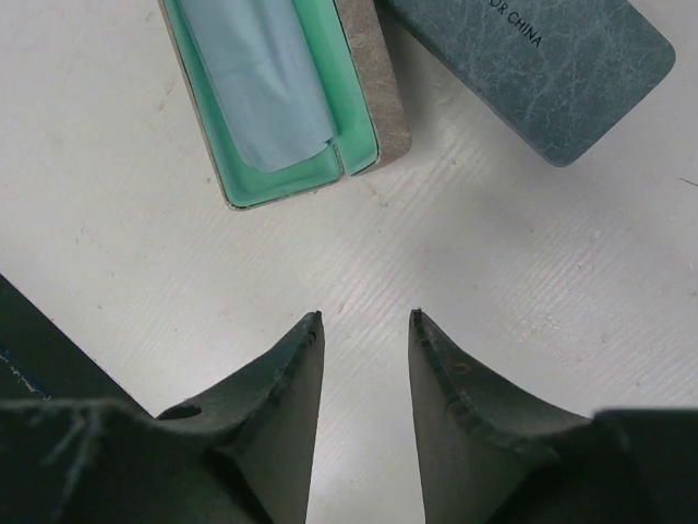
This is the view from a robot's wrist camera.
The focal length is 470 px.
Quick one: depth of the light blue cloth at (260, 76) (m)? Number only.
0.263
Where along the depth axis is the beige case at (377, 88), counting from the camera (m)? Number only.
0.195
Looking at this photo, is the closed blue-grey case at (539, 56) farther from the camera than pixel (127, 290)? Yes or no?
No.
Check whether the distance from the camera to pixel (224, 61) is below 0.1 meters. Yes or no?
No.
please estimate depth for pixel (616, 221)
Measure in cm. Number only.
23.8
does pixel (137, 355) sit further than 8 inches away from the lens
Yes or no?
Yes.
